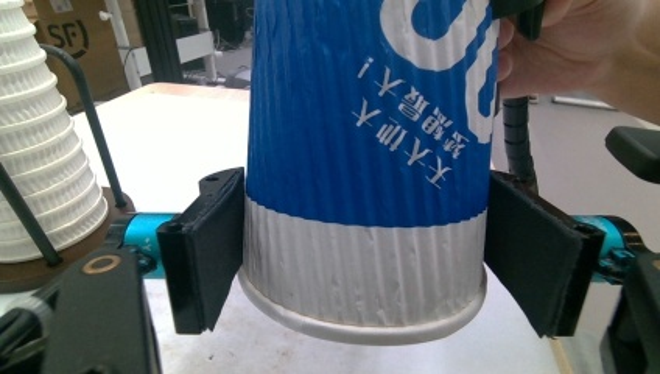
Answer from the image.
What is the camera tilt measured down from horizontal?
33°
